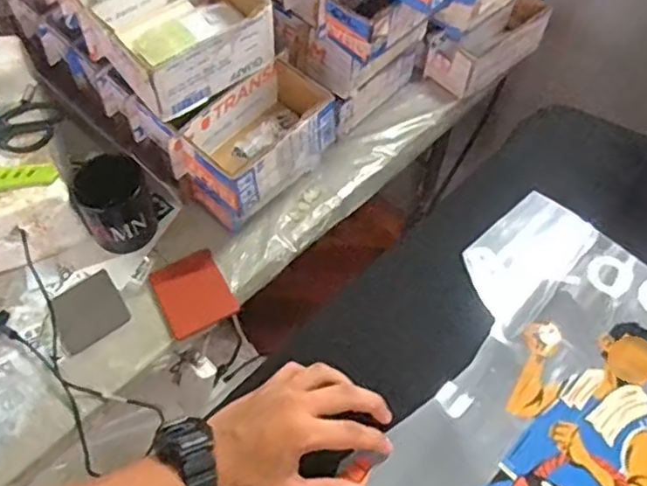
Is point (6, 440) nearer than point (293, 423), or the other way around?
point (293, 423)

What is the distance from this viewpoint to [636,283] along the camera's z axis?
0.60 m

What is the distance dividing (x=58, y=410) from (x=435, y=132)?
22.82 inches

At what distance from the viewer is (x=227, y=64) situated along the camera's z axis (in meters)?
0.66

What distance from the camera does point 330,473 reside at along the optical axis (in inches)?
20.18

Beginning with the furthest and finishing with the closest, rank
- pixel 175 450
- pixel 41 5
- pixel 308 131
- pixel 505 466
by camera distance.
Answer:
pixel 41 5, pixel 308 131, pixel 505 466, pixel 175 450

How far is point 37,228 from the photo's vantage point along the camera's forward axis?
0.71m

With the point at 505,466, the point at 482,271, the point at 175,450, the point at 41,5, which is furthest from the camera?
the point at 41,5

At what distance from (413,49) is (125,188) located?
419 mm

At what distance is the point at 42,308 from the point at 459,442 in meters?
0.48

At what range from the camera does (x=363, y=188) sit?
830mm

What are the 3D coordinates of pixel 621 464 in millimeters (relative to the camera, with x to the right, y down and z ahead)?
(224, 166, 533)

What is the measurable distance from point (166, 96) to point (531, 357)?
0.42 meters

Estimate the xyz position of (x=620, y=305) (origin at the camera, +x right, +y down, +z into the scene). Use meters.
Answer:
(0.255, 0.052, 0.594)

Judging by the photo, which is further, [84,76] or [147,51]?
[84,76]

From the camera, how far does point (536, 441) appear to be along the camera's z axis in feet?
1.76

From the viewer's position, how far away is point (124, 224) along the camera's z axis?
722 millimetres

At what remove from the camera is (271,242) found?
77.2cm

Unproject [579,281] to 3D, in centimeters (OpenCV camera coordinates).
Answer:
(22.6, 3.2, 60.4)

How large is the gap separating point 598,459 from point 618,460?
0.01 m

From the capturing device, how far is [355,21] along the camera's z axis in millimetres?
668

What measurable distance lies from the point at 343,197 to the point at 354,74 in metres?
0.15

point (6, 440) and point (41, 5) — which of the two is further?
point (41, 5)
